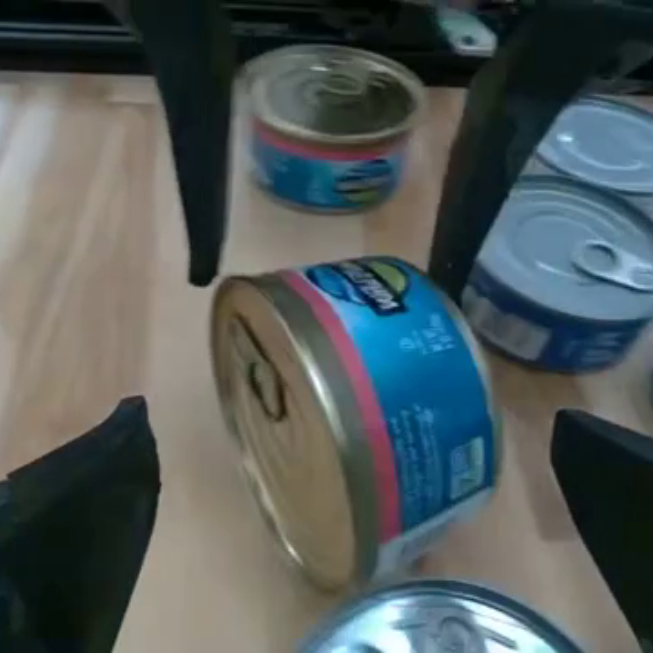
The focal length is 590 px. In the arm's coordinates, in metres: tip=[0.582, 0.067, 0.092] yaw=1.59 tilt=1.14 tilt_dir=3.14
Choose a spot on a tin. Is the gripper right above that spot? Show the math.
Tin: at (356, 418)
Spot straight below the gripper: (356, 485)
Offset right in the picture ≈ -0.001 m
Offset up in the picture ≈ 0.010 m
Picture right, in the arm's axes = (cos(yaw), sin(yaw)) = (cos(1.59), sin(1.59)) = (-0.019, 1.000)
Picture up, in the arm's axes = (-sin(yaw), cos(yaw)) = (-1.000, -0.019)
Move = offset right × picture right + offset up × picture up = -0.001 × (-0.019, 1.000) + 0.010 × (-1.000, -0.019) = (-0.010, -0.001) m
Goal = tip + move = (0.582, 0.067) + (-0.010, -0.001) = (0.572, 0.066) m
Distance to move = √((-0.010)² + (-0.001)²) = 0.010 m
Lined up (within 0.02 m)? 0.010 < 0.02, so yes
